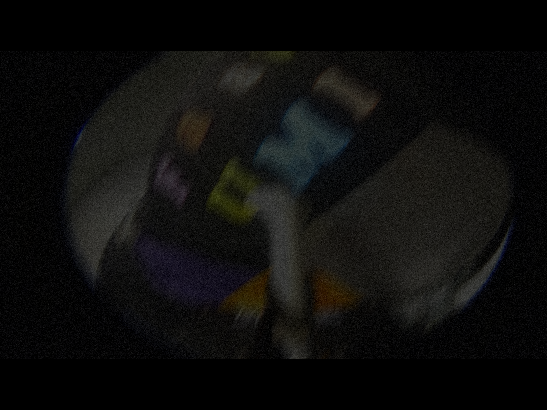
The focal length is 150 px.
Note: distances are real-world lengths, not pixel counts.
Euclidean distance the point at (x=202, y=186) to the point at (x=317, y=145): 66.4 cm
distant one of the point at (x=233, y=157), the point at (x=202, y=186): the point at (x=202, y=186)
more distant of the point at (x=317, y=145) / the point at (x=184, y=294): the point at (x=317, y=145)
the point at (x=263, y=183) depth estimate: 73.6 cm
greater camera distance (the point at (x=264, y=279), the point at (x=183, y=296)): the point at (x=183, y=296)
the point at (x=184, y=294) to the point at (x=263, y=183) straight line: 63.8 cm
